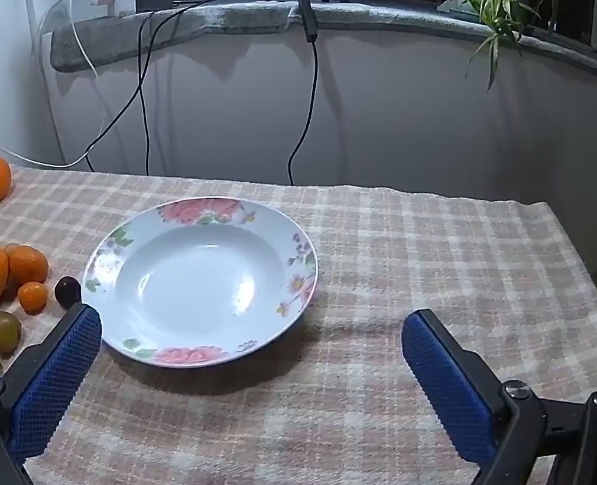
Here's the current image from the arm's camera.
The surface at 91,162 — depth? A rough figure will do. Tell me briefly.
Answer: The surface at 91,162 lies at roughly 62 cm from the camera.
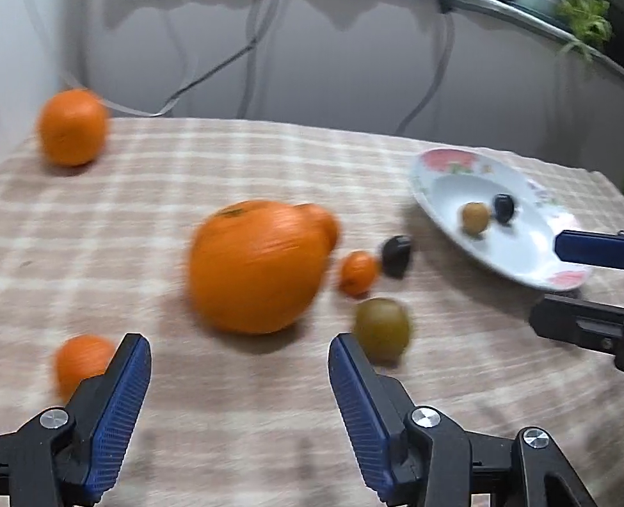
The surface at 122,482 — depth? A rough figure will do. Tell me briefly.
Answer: The surface at 122,482 lies at roughly 13 cm from the camera.
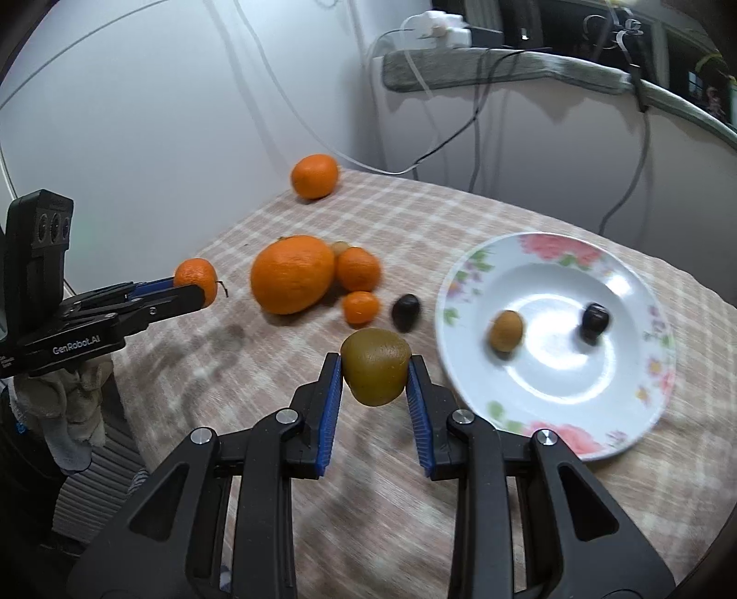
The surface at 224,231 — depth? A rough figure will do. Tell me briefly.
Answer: The surface at 224,231 lies at roughly 39 cm from the camera.
